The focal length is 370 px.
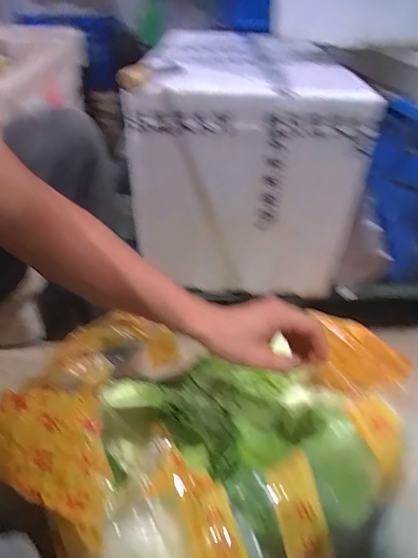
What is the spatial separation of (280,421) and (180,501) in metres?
0.234

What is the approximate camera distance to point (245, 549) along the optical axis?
1.418ft

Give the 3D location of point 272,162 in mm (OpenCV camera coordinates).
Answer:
(105, -192, 616)

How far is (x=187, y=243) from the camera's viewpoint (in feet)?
2.619

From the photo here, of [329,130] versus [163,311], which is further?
[329,130]

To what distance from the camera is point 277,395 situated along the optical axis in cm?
67.6

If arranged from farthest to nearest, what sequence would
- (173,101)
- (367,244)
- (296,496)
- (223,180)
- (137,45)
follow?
(137,45) → (367,244) → (223,180) → (173,101) → (296,496)

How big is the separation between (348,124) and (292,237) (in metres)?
0.211

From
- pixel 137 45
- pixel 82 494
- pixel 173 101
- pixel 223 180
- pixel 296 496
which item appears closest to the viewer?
pixel 82 494

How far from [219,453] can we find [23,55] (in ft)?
3.752

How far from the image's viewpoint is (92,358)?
602 mm

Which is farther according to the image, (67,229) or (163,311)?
(163,311)

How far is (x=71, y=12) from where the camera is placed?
1.716m

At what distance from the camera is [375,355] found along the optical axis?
2.022ft

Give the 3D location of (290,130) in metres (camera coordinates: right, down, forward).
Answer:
(0.128, -0.233, 0.589)

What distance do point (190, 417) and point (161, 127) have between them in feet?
1.539

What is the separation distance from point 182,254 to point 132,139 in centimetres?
28.4

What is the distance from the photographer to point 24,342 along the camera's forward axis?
0.866 m

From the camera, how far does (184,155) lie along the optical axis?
61.2 centimetres

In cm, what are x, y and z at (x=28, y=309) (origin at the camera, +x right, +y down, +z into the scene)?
(-39.5, 6.6, 82.0)

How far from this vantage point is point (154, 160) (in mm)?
641

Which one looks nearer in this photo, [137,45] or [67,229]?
[67,229]

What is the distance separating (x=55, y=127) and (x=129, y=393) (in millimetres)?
419
